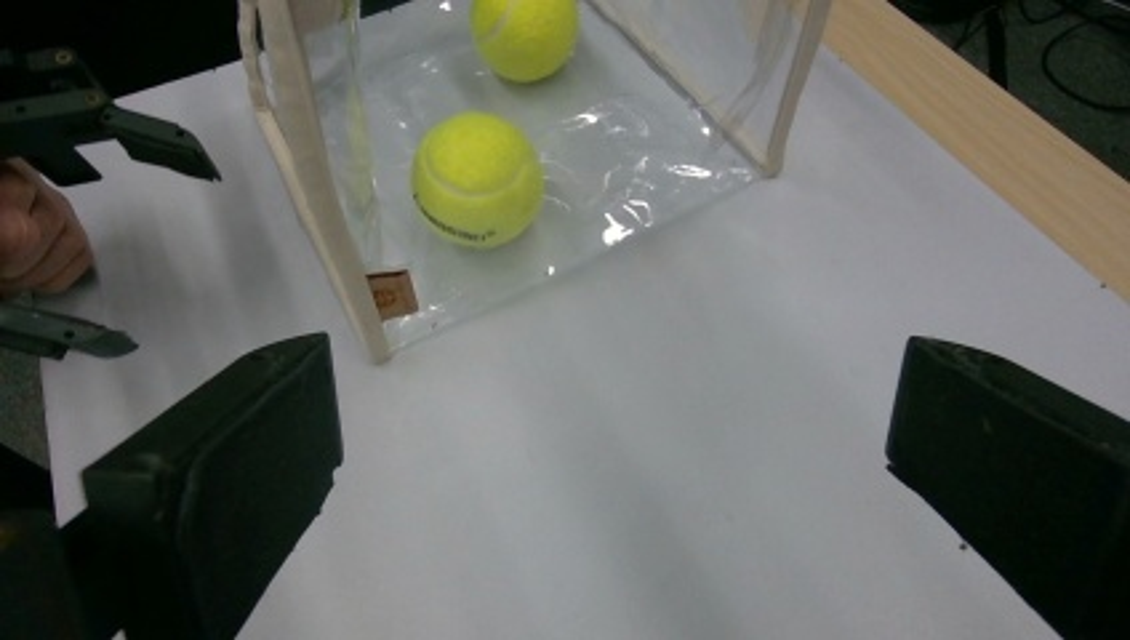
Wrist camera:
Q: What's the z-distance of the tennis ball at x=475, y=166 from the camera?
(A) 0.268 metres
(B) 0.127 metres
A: (A)
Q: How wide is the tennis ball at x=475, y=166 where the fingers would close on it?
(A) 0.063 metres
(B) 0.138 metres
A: (A)
